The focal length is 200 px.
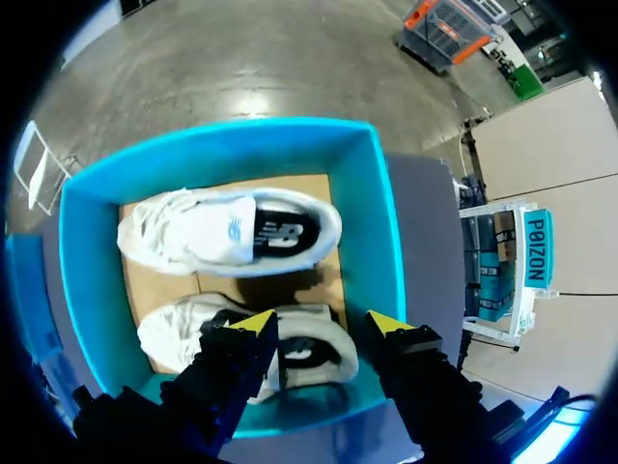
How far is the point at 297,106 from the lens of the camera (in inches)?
44.05

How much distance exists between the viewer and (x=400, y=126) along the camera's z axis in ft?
4.441

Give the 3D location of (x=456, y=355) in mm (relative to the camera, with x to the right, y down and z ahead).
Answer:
(359, 315, 391)

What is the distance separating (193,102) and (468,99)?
333.7 centimetres

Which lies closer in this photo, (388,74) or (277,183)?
(277,183)

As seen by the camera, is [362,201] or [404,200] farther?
[404,200]

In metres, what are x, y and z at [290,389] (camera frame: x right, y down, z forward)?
(-0.036, 0.168, 0.178)

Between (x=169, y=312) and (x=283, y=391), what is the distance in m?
0.155

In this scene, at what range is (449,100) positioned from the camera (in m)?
1.660

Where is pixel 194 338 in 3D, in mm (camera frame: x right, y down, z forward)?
(-130, 103, 158)

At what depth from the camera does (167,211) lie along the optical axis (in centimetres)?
15.3

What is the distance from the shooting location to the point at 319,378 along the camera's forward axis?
0.587 ft

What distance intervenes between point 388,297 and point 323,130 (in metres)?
0.172

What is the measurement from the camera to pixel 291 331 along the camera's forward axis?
189mm

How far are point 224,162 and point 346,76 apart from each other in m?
1.622

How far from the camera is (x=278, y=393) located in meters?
0.172

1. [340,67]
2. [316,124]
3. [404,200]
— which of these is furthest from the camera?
[340,67]

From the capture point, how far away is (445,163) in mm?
398

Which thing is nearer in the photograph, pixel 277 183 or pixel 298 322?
pixel 298 322

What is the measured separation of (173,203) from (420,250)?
0.391 metres

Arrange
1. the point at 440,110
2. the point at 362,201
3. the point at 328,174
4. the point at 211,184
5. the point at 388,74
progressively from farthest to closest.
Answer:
the point at 440,110 > the point at 388,74 > the point at 328,174 > the point at 211,184 > the point at 362,201

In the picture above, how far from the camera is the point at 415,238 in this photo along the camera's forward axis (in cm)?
35.4

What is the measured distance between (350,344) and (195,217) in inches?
7.68
